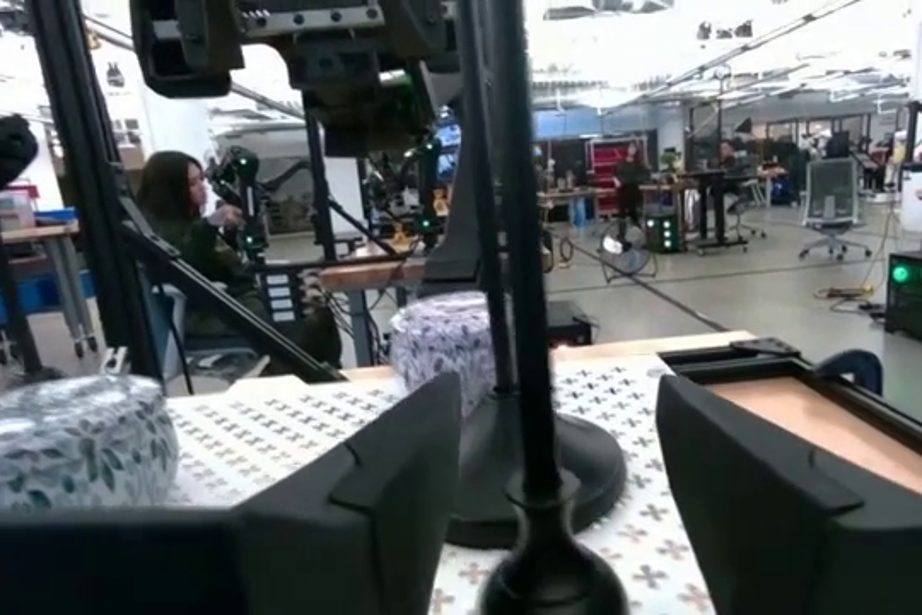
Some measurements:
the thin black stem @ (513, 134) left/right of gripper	left
